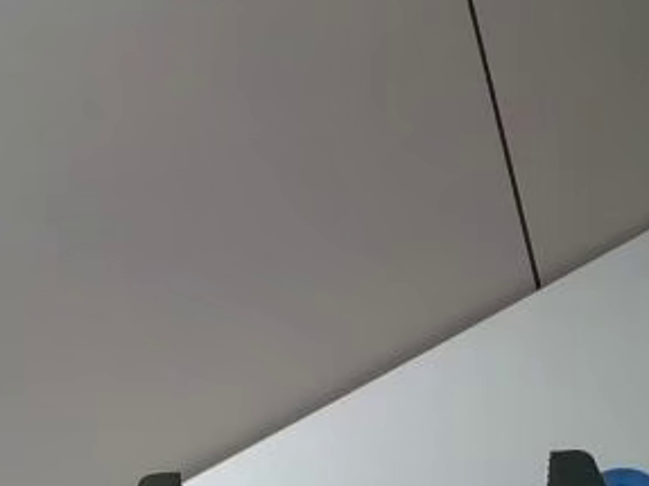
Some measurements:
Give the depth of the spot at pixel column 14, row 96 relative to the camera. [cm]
approximately 46.5 centimeters

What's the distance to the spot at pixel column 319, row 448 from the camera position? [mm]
approximately 525 millimeters

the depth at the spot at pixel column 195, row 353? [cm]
approximately 55.6 centimeters

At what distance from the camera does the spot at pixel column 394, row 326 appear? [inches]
approximately 24.6 inches

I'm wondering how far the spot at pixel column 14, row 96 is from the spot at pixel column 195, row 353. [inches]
approximately 7.5 inches

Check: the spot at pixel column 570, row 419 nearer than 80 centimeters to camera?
yep

